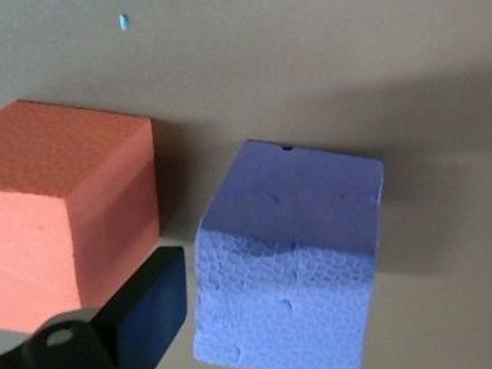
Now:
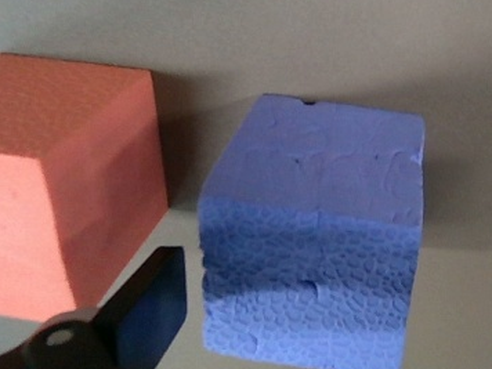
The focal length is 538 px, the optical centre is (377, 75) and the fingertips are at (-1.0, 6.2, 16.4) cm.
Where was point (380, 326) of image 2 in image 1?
[343, 338]
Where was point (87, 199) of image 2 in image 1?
[99, 230]
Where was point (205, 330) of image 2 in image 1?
[196, 342]
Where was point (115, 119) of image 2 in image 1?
[122, 162]
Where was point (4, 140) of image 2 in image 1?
[33, 181]
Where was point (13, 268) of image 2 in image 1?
[33, 290]
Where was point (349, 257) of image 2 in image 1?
[317, 280]
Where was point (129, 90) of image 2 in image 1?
[133, 136]
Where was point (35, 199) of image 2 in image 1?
[58, 232]
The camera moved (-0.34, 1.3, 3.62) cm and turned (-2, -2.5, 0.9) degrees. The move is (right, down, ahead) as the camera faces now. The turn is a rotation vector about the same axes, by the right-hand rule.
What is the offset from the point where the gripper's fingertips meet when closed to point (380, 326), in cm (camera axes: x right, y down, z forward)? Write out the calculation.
Match in image 1: (343, 338)
Lens distortion: small
With the camera's turn undone = (343, 338) rotated by (2, 2.5, -0.9) degrees = (371, 315)
Shift in y = 315 - 326 = -11 px
Pixels from centre = 315 - 75 = 240 px
Depth = (focal length * move down - pixels from centre * move ahead) / shift = (538 * 1.3 - 240 * 3.62) / (-11) = (699.4 - 868.8) / (-11) = -169.4 / (-11) = 15.4 cm
Right of the camera = (x - centre x) * depth / focal length = (380 - 377) * 15.4 / 538 = 0.1 cm
Down from the camera = (y - centre y) * depth / focal length = (326 - 75) * 15.4 / 538 = 7.2 cm
Offset = (right, down, depth) - fingertips = (0.1, 7.2, 15.4) - (-1.0, 6.2, 16.4) = (1.1, 1.0, -1.0) cm
Between the fingers? maybe
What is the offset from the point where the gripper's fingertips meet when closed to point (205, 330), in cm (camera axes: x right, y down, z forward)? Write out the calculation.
Match in image 1: (196, 342)
Lens distortion: small
With the camera's turn undone = (196, 342) rotated by (2, 2.5, -0.9) degrees = (228, 318)
Shift in x = 228 - 205 = 23 px
Pixels from centre = 228 - 377 = -149 px
Depth = (focal length * move right - pixels from centre * move ahead) / shift = (538 * (-0.34) - (-149) * 3.62) / 23 = (-182.92 - (-539.38)) / 23 = 356.46 / 23 = 15.5 cm
Right of the camera ≈ -5.0 cm
Down from the camera ≈ 7.5 cm
Offset = (right, down, depth) - fingertips = (-5.0, 7.5, 15.5) - (-1.0, 6.2, 16.4) = (-4.0, 1.3, -0.9) cm
Between the fingers? maybe
